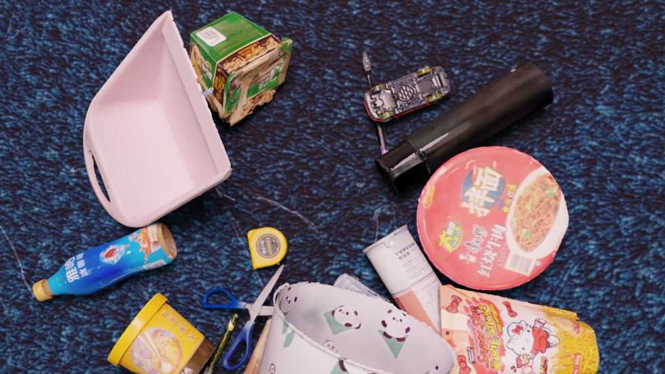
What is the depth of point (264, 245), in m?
0.892
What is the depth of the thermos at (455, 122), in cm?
84.4
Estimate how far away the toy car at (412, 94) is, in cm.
87.7
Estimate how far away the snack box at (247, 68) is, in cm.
86.7
